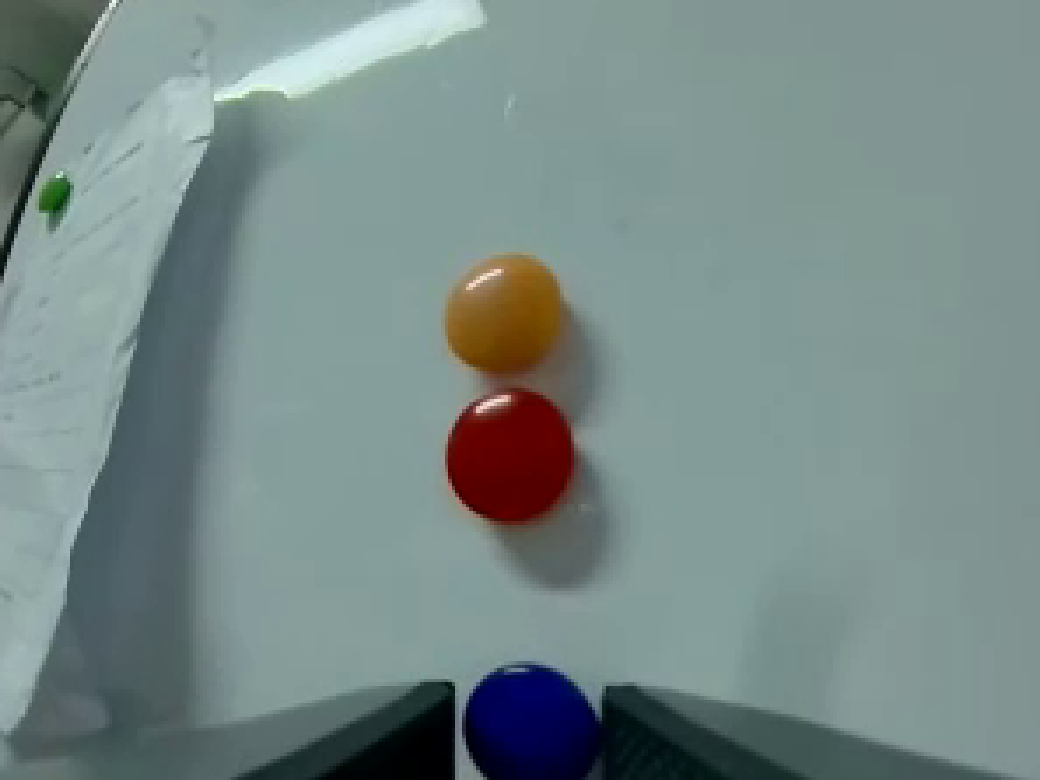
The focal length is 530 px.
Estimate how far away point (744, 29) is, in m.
0.120
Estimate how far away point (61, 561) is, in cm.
13.9
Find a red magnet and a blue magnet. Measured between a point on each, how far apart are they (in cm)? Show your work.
Red magnet: pixel (509, 456), depth ≈ 11.1 cm
Blue magnet: pixel (530, 729), depth ≈ 10.8 cm
Difference in the image plane ≈ 6.0 cm
Depth difference = 11.1 - 10.8 = 0.3 cm
Total distance = √(difference in the image plane² + depth difference²) = √(6.0² + 0.3²) = 6.0 cm
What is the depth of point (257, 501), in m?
0.147
